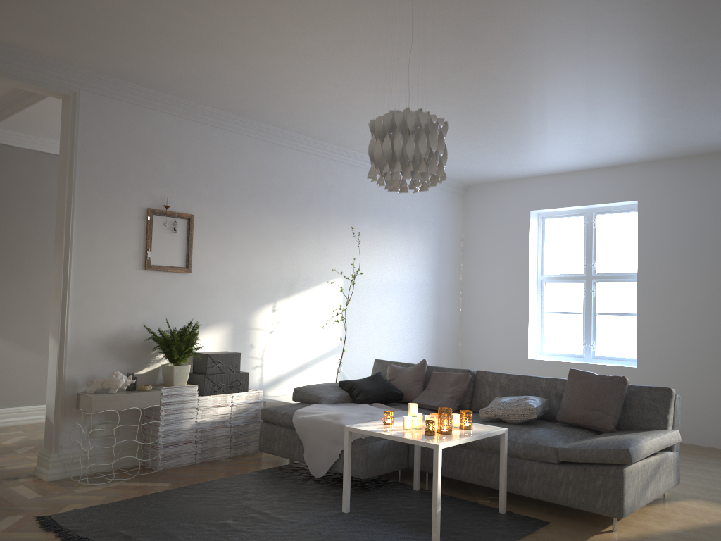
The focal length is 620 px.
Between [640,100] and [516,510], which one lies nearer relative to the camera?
[516,510]

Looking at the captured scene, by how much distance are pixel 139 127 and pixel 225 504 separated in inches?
110

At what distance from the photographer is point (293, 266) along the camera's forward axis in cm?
579

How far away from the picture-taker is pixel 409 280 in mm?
7064

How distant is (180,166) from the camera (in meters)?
4.92

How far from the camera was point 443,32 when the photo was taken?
3.56 m

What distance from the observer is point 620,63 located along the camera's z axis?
12.9 feet

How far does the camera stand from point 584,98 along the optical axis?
4591 mm

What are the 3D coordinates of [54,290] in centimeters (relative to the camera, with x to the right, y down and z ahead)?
(-211, 7, 431)

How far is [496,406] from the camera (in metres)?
4.31

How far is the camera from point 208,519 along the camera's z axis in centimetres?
347

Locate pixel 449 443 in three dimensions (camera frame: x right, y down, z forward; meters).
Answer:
(0.47, 0.86, 3.31)

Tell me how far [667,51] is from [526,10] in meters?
1.08

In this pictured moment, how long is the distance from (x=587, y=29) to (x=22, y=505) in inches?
166

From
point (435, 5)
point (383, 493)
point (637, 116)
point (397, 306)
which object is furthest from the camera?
point (397, 306)

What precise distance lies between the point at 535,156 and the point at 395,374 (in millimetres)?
2696

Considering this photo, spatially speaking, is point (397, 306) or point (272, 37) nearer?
point (272, 37)

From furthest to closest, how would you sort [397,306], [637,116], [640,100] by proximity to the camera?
1. [397,306]
2. [637,116]
3. [640,100]

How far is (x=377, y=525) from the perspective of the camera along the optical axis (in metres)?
3.44

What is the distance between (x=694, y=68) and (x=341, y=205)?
10.9 feet

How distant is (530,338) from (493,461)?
11.5ft

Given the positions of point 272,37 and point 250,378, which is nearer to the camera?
point 272,37

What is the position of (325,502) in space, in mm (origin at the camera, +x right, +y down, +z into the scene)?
(-214, 1362, 3829)
